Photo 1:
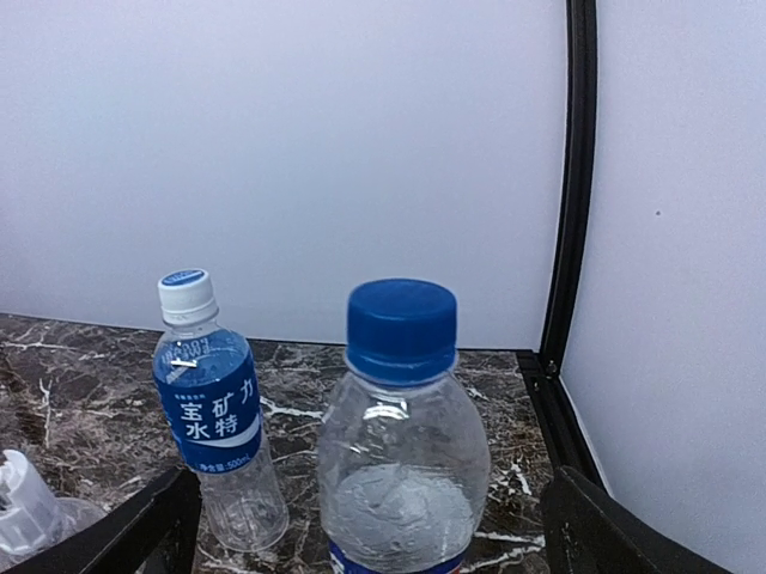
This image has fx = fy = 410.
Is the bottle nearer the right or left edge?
Left.
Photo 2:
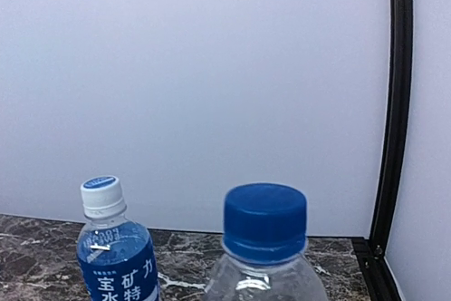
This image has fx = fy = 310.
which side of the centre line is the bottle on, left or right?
Left.
